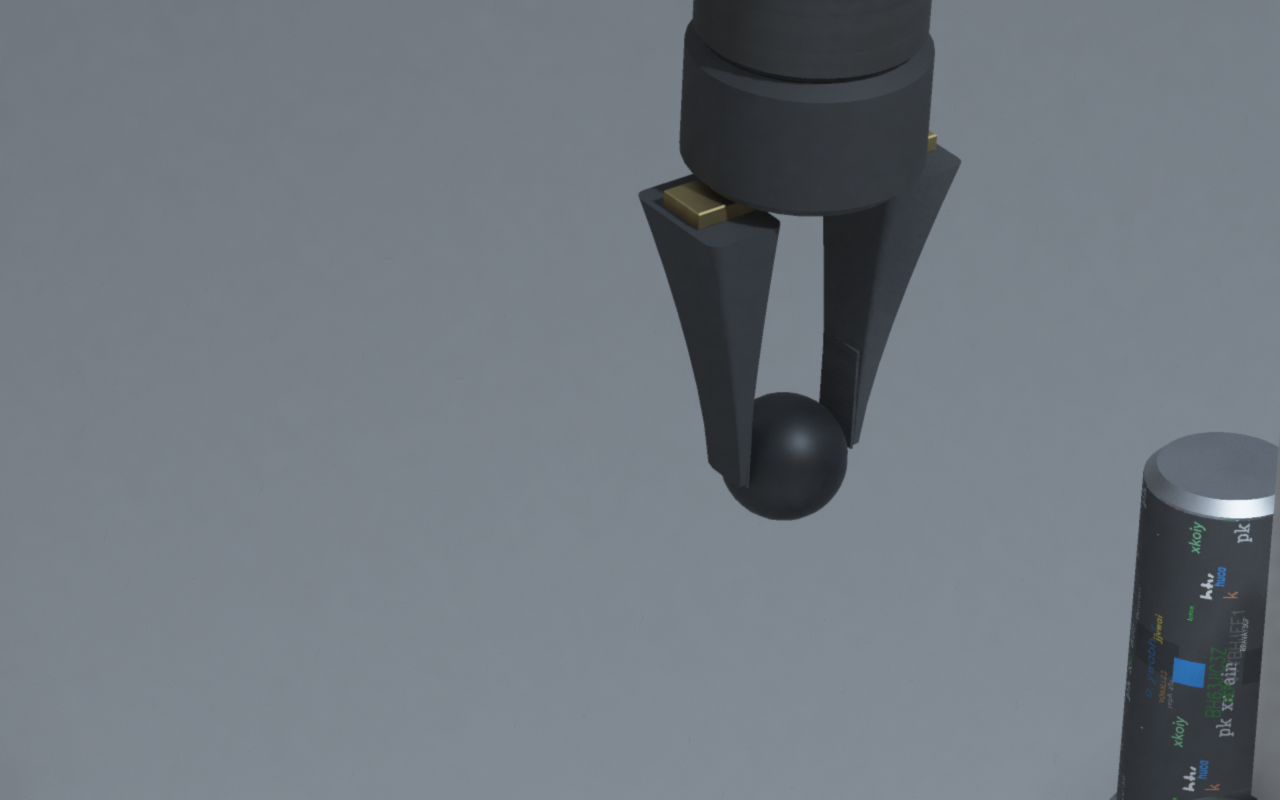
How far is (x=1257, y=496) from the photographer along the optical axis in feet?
5.279

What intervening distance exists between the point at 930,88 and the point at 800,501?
154mm

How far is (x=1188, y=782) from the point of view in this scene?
1.654 m

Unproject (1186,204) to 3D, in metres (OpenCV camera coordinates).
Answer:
(0.446, -0.159, 4.122)

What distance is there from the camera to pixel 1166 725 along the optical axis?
1648mm

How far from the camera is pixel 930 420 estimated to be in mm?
3792

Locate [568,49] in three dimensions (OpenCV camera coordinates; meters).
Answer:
(-0.062, -0.302, 4.358)

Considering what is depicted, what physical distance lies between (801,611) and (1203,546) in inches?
76.23

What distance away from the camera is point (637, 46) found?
436.7cm

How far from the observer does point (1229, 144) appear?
422.3 cm

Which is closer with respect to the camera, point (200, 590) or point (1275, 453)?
point (1275, 453)

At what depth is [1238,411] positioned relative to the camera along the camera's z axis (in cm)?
381.6

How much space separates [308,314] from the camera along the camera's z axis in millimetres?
3917

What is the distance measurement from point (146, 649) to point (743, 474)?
1.866 m

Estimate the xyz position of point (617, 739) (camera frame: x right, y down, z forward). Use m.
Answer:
(-0.015, 0.228, 3.392)

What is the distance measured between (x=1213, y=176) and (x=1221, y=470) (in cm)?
257.0

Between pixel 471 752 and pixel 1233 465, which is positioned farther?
pixel 471 752

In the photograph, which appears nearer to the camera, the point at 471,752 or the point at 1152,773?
the point at 1152,773

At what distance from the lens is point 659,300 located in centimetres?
395.2

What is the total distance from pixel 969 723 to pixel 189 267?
0.868m

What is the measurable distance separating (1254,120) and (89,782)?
54.11 inches
